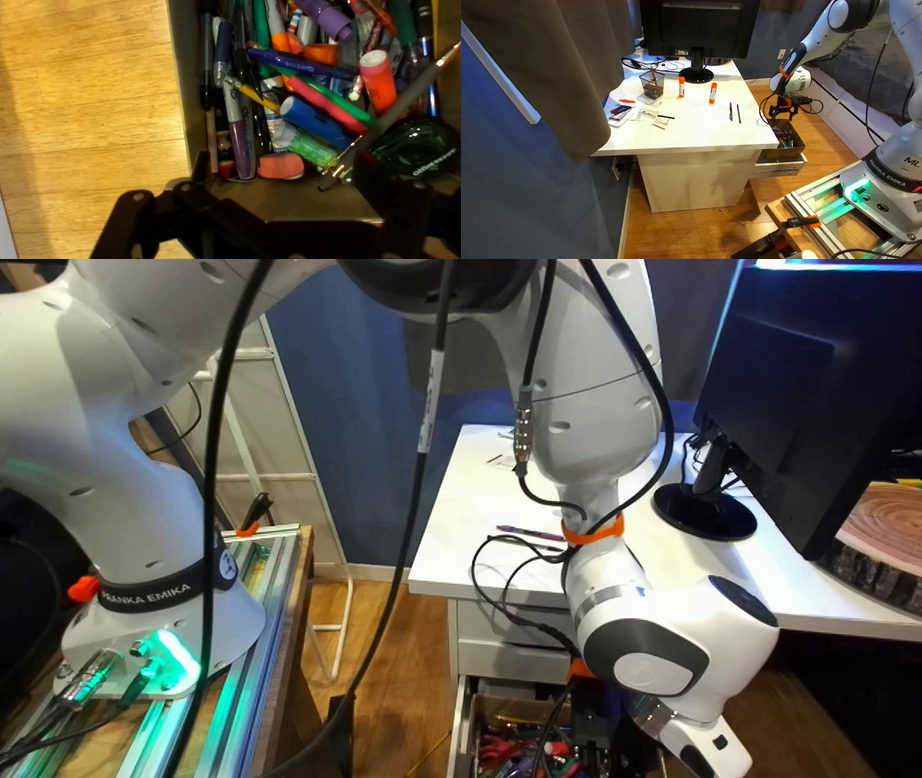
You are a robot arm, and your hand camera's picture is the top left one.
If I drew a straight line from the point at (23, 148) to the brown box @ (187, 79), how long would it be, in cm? Roughly 94.9 centimetres.
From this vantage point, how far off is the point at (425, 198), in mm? It's 103 millimetres away.
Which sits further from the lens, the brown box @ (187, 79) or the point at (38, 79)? The point at (38, 79) lies farther out.
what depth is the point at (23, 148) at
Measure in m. The camera is 0.874 metres from the point at (23, 148).
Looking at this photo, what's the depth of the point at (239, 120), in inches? That's 8.8 inches.
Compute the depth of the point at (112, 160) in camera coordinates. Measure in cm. The camera is 82.4 centimetres from the point at (112, 160).
